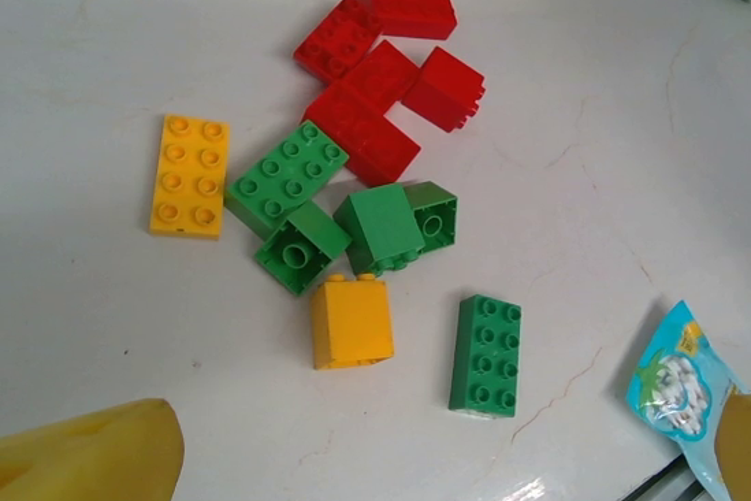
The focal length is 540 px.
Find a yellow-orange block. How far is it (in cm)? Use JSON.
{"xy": [193, 158], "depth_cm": 27.2}
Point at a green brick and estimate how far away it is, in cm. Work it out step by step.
Position in the image: (487, 334)
Edge pixels: (481, 410), (494, 299)
Span in the image = √((494 - 481)² + (410 - 299)²) = 112 px
Physical span ≈ 6.1 cm
Distance from the camera = focal length · physical span / span in the image = 540 · 6.1 / 112 = 29.4 cm
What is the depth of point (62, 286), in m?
0.236
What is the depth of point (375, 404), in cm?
28.1
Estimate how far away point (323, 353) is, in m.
0.259
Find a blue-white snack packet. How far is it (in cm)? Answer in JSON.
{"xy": [681, 383], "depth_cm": 36.1}
